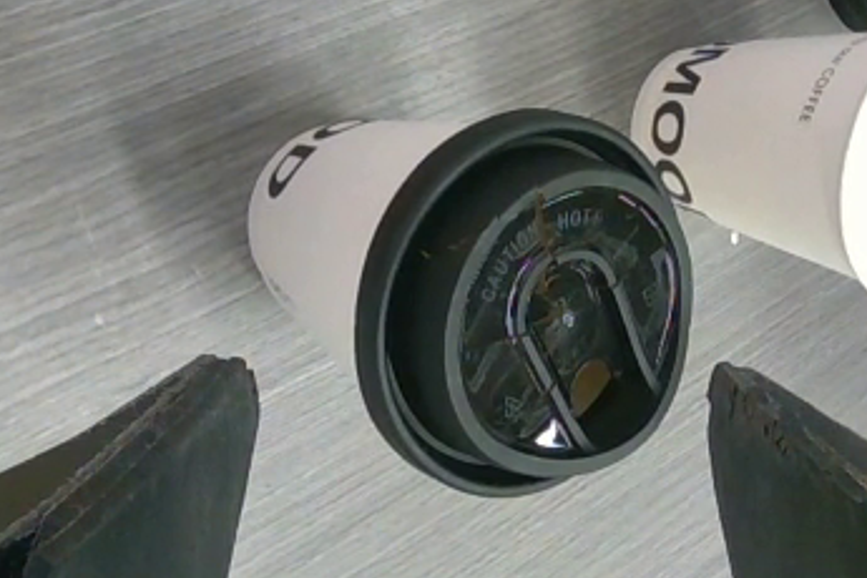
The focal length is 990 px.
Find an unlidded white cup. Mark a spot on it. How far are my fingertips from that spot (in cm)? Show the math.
Where the fingertips would meet: at (477, 378), depth ≈ 14.9 cm
Unlidded white cup: at (863, 152), depth ≈ 28.0 cm
Ahead = object depth − fingertip depth = 28.0 − 14.9 = 13.1 cm
Right of the fingertips ≈ 10.7 cm
Down from the fingertips ≈ -4.8 cm
Straight-line distance = √(ahead² + right² + down²) = √(13.1² + 10.7² + (-4.8)²) = 17.6 cm
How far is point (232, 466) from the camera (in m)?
0.137
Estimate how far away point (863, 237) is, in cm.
28.7
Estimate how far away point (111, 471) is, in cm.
9.8
